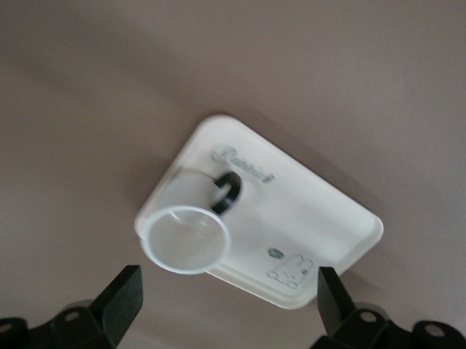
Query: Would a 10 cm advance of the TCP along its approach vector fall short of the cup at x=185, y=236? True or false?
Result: True.
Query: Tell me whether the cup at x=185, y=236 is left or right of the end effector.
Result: Left.
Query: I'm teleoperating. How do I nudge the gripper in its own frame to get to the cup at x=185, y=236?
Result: 7.5 cm to the left, then 4.9 cm down, then 23.6 cm forward.
